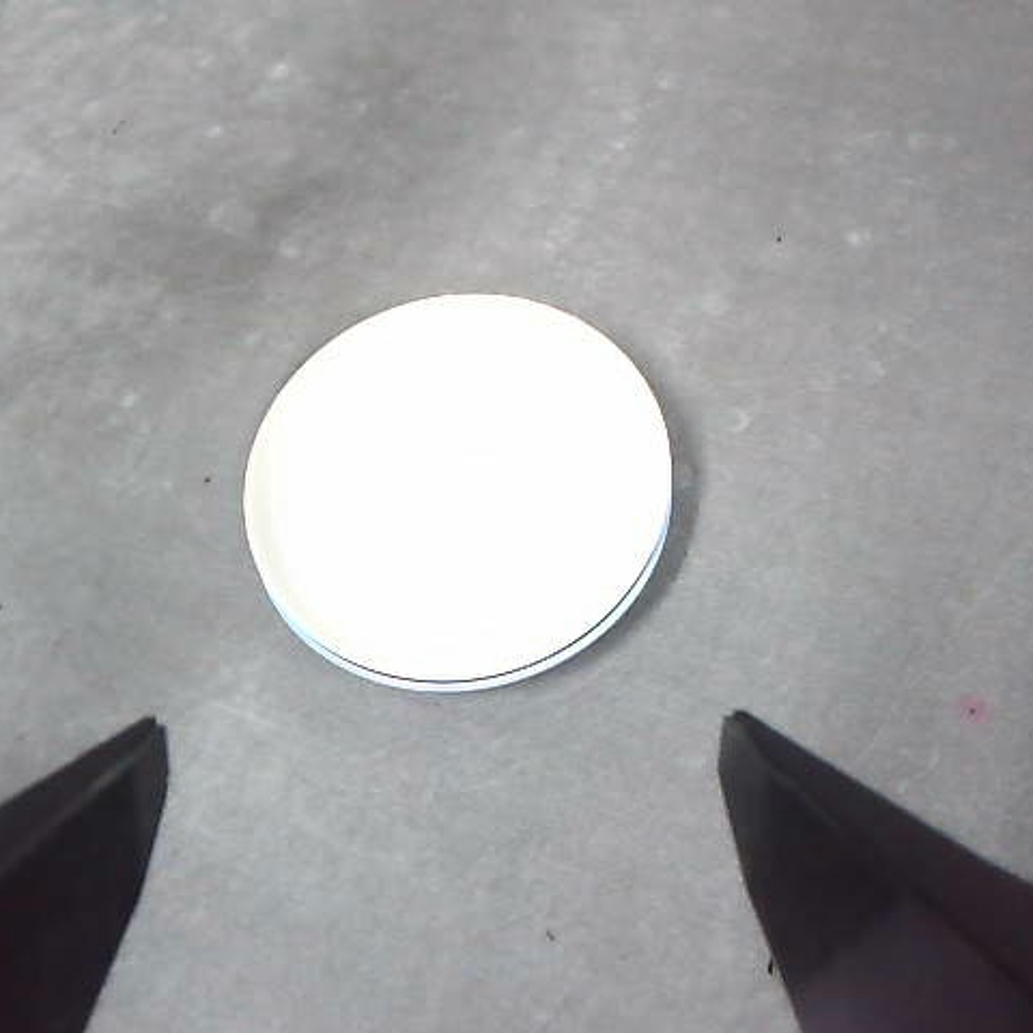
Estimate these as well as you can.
How wide should I open the fingers to get around the white plate?
Around 20.5 centimetres, I'd say.
How far is the white plate from me, looking through this camera?
About 48.2 centimetres.
